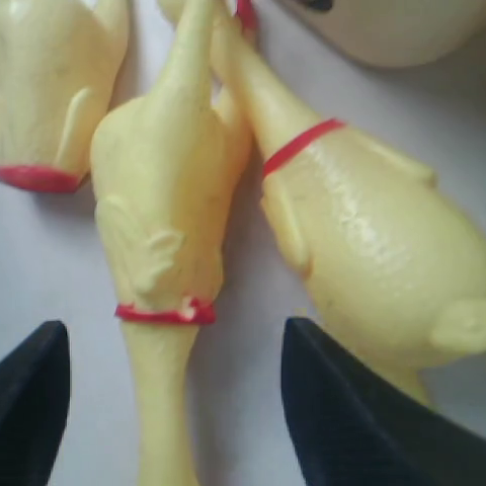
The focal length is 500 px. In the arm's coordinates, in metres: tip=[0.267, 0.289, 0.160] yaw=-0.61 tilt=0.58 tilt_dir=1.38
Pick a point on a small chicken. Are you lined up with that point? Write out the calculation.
Small chicken: pixel (54, 53)
Spot straight below the gripper: (245, 327)
Gap right in the picture ≈ -0.098 m
Gap up in the picture ≈ 0.147 m
Picture right, in the arm's axes = (cos(yaw), sin(yaw)) = (cos(-0.61), sin(-0.61)) = (0.820, -0.573)
Picture up, in the arm's axes = (-sin(yaw), cos(yaw)) = (0.573, 0.820)
Move = gap right · picture right + gap up · picture up = -0.098 · (0.820, -0.573) + 0.147 · (0.573, 0.820) = (0.004, 0.177) m
New position = tip + move = (0.267, 0.289) + (0.004, 0.177) = (0.271, 0.466) m
Distance to move = √(0.004² + 0.177²) = 0.177 m
Lined up (within 0.02 m)? 0.177 ≥ 0.02, so no
